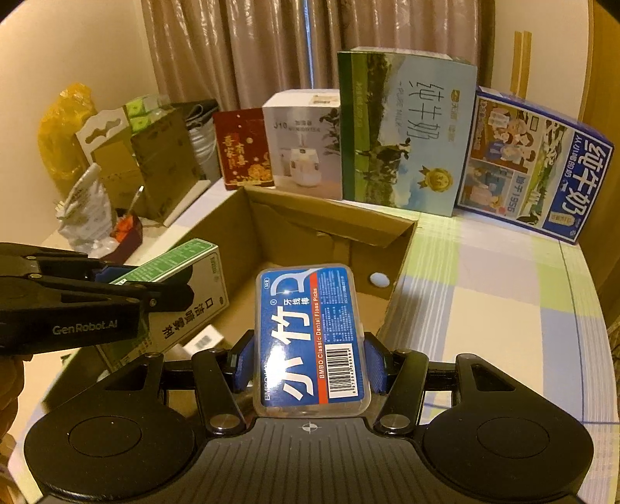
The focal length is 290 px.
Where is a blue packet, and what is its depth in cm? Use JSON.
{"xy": [310, 365], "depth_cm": 11.9}
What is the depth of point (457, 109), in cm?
33.1
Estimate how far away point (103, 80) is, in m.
1.083
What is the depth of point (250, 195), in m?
0.344
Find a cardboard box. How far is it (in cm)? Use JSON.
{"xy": [302, 119], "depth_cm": 43.0}
